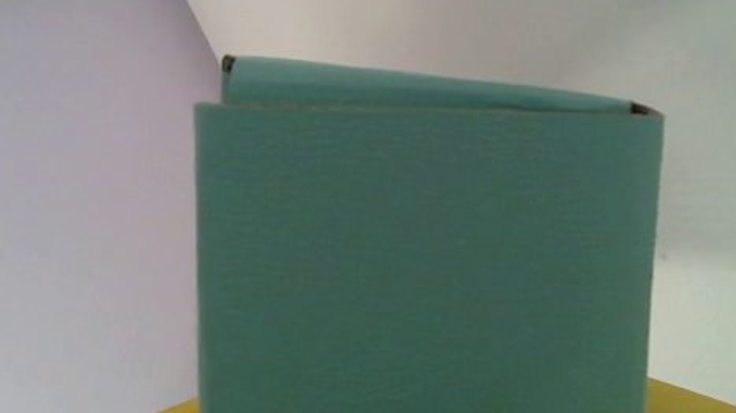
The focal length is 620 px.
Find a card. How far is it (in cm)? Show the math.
Location: (423, 319)
Edge pixels: (199, 297), (650, 297)
Apparent span = 650 - 199 = 451 px
Actual span ≈ 4.3 cm
Depth = focal length · actual span / apparent span = 620 · 4.3 / 451 = 5.9 cm
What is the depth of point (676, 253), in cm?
21.3
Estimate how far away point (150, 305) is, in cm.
72.3
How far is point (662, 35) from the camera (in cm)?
17.5
